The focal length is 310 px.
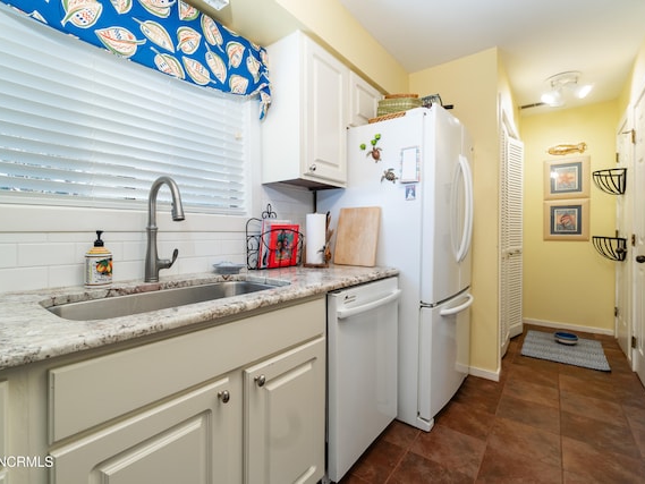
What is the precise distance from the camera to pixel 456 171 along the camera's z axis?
2.02 meters

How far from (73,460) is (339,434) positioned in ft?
3.36

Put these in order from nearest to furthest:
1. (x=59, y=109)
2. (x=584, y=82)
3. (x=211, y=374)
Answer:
(x=211, y=374), (x=59, y=109), (x=584, y=82)

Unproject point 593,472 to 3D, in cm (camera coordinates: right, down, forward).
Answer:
(126, 108, 150)

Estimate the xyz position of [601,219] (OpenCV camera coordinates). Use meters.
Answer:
(3.07, -0.25, 3.54)

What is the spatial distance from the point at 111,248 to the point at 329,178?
47.8 inches

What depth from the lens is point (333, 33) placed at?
1.90 m

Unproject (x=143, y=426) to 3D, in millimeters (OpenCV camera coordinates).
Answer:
(-428, 441, 735)

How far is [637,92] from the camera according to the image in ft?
8.30

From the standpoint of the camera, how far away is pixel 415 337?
6.01 ft

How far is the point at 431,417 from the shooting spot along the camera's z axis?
1792mm

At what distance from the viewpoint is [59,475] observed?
61cm

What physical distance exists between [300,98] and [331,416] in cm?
161

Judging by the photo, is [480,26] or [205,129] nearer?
[205,129]

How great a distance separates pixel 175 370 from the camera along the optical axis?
0.79 meters

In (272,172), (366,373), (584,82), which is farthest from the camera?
(584,82)

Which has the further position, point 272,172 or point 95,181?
point 272,172

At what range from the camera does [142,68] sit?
1423 mm

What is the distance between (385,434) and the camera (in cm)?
177

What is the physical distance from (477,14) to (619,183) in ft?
7.75

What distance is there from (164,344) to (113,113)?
111cm

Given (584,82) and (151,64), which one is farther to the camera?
(584,82)

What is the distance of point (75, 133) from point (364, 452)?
1956mm
